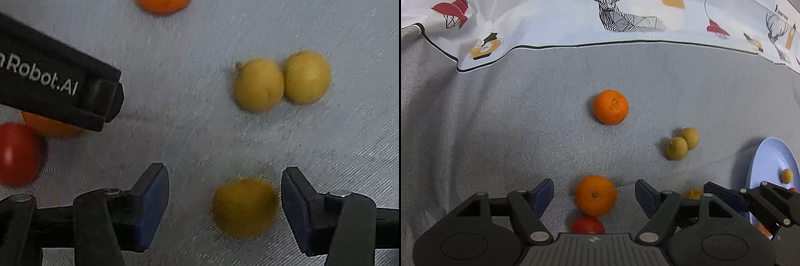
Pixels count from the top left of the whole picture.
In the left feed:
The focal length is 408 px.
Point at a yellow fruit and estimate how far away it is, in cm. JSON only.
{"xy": [244, 207], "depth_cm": 16.2}
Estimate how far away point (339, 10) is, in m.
0.238
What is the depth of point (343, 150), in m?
0.194
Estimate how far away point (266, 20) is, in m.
0.238
